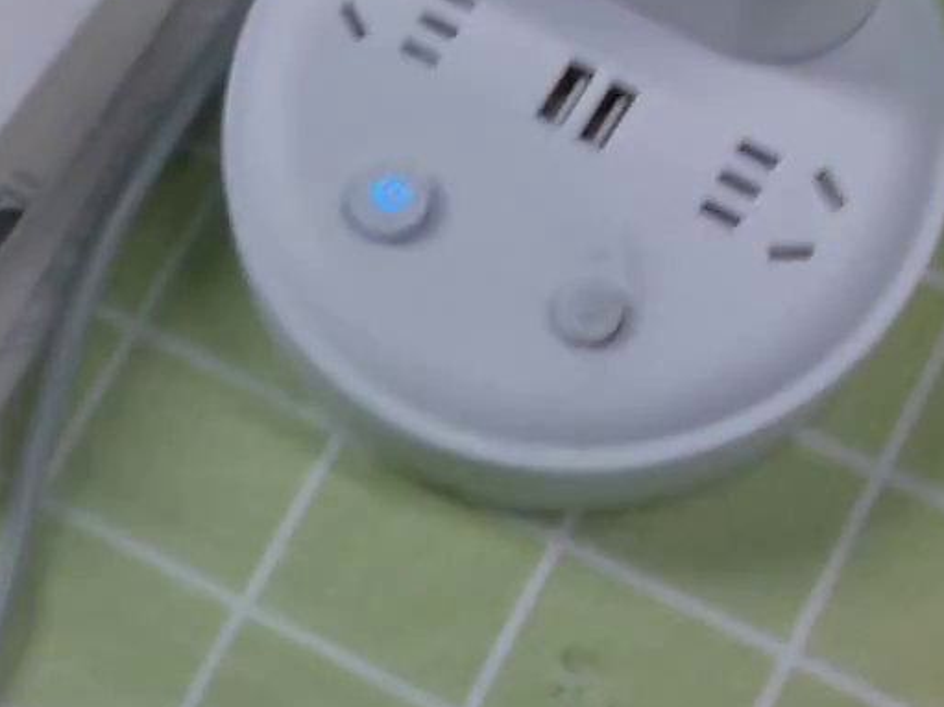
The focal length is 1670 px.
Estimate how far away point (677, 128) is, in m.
0.304
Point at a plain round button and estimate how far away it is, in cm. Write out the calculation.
Pixel: (394, 196)
Edge pixels: (344, 204), (435, 204)
Span in the image = 435 - 344 = 91 px
Actual span ≈ 1.6 cm
Depth = focal length · actual span / span in the image = 1670 · 1.6 / 91 = 29.4 cm
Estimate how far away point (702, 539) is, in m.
0.319
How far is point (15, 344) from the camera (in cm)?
32.7
